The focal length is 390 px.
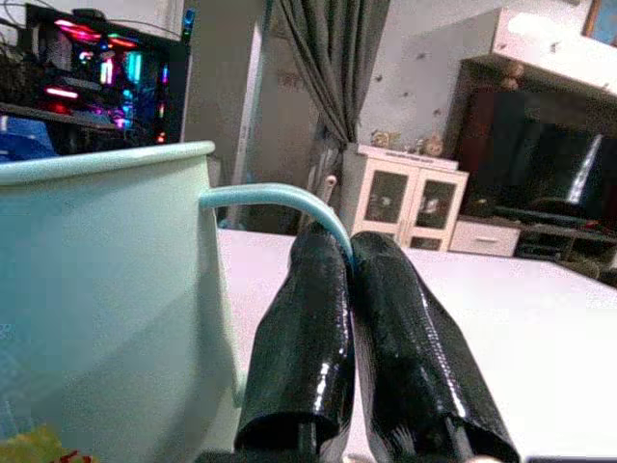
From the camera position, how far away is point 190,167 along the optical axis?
98mm

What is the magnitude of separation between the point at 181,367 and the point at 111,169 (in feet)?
0.173

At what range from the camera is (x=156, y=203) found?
88 millimetres

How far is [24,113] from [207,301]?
113.6cm

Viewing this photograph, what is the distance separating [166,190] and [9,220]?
0.031m

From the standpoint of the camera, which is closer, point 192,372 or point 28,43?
point 192,372

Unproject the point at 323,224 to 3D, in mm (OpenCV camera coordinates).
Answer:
(3, -1, 95)

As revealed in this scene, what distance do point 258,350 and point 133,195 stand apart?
4.4 centimetres

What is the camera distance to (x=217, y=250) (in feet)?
0.368

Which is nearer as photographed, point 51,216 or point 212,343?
point 51,216

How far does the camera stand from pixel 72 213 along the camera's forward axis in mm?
74

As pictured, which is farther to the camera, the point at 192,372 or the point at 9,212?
the point at 192,372

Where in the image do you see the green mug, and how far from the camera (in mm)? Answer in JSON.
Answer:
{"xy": [106, 290], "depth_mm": 81}

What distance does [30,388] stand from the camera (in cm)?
7.6

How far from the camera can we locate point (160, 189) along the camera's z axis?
0.291 ft

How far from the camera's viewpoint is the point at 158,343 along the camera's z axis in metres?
0.093

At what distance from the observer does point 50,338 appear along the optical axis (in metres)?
0.076

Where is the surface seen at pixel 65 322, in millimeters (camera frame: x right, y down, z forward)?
(-48, 19, 76)
